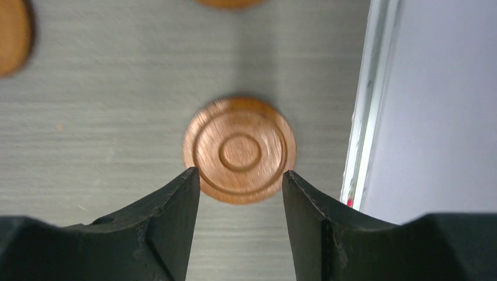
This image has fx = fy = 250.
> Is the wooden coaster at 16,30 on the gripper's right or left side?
left
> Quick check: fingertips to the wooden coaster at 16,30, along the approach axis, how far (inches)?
5.0 in
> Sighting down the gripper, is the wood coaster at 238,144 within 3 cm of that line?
no
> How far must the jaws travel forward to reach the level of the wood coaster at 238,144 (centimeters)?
7.3 cm
